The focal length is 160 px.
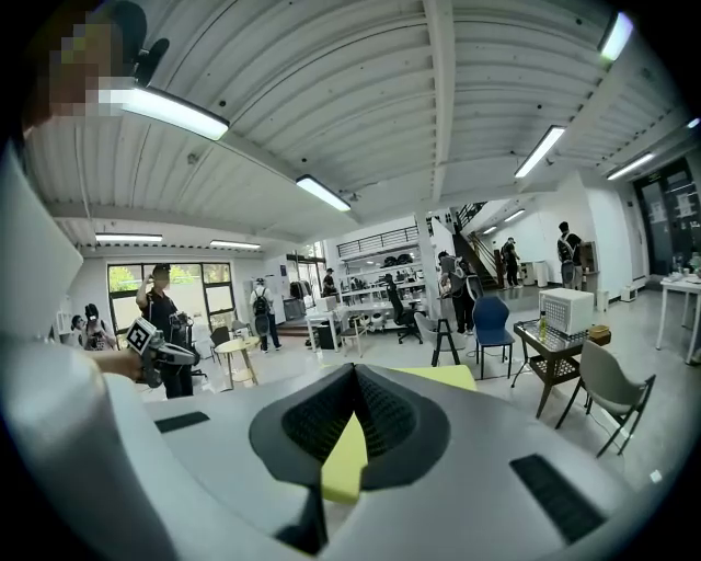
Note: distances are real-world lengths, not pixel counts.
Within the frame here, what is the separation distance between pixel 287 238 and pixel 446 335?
16.396 feet

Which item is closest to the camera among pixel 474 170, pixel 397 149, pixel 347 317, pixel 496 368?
pixel 496 368

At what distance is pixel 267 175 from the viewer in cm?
226.8

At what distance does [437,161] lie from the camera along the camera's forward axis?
233.6 cm

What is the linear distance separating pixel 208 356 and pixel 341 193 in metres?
5.717

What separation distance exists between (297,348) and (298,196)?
3.681m

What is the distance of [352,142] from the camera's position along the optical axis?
1933mm

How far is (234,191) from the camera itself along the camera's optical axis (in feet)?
7.783

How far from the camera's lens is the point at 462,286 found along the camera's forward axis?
2811mm

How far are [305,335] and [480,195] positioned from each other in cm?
672.8

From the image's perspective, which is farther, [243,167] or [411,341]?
[411,341]

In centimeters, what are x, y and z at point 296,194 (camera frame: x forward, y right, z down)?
(303.7, -112.4, -183.1)

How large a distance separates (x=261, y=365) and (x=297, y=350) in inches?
39.04

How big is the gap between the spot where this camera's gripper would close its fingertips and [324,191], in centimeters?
278.6

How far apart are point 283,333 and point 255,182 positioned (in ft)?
16.588

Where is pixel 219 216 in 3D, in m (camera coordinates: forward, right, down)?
(2.964, -2.916, -1.519)

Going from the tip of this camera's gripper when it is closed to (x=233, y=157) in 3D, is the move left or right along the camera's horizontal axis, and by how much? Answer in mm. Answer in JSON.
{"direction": "left", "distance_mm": 1593}

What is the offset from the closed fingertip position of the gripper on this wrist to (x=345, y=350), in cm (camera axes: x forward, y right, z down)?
(342.9, -13.6, 137.1)

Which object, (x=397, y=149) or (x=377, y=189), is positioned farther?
(x=377, y=189)

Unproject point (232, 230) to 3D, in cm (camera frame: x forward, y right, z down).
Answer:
(344.0, -288.4, -132.3)

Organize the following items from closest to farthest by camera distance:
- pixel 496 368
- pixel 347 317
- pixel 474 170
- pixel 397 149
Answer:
pixel 496 368 < pixel 397 149 < pixel 474 170 < pixel 347 317

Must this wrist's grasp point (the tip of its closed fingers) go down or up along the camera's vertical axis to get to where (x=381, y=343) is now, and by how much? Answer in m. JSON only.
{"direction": "down", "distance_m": 1.265}

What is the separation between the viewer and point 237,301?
547.0 cm

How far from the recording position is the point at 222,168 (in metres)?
1.758

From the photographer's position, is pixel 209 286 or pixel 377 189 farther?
pixel 209 286

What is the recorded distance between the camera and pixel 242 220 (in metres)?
3.497

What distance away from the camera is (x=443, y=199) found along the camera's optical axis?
3.915m
